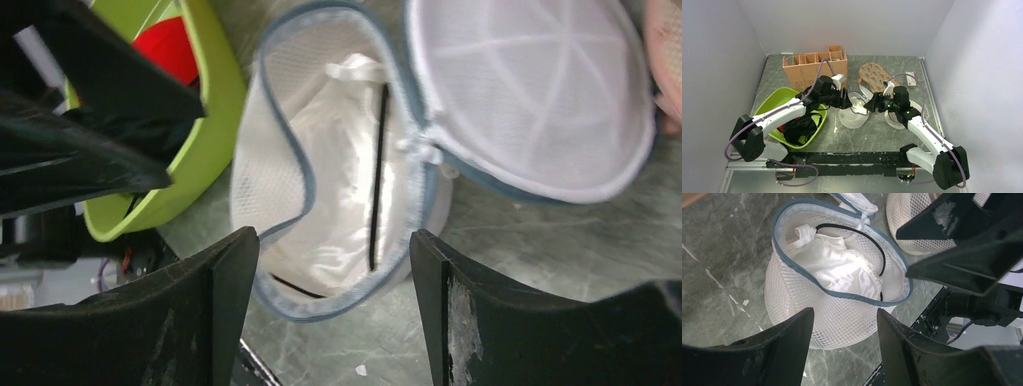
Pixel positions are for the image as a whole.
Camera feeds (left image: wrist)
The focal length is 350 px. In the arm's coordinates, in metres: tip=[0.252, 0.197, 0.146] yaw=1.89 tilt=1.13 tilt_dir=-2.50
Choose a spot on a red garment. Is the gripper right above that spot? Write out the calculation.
Red garment: pixel (173, 49)
Spot straight below the gripper: (442, 240)
Gap right in the picture ≈ -0.304 m
Gap up in the picture ≈ 0.230 m
Picture right, in the arm's axes = (cos(yaw), sin(yaw)) = (cos(1.89), sin(1.89)) = (-0.314, 0.949)
Picture up, in the arm's axes = (-sin(yaw), cos(yaw)) = (-0.949, -0.314)
Move = gap right × picture right + gap up × picture up = -0.304 × (-0.314, 0.949) + 0.230 × (-0.949, -0.314) = (-0.123, -0.361) m
Target = tip + move = (0.252, 0.197) + (-0.123, -0.361) = (0.129, -0.164) m
Length of the move = √((-0.123)² + (-0.361)²) = 0.381 m
Lined up (within 0.02 m)? 0.381 ≥ 0.02, so no
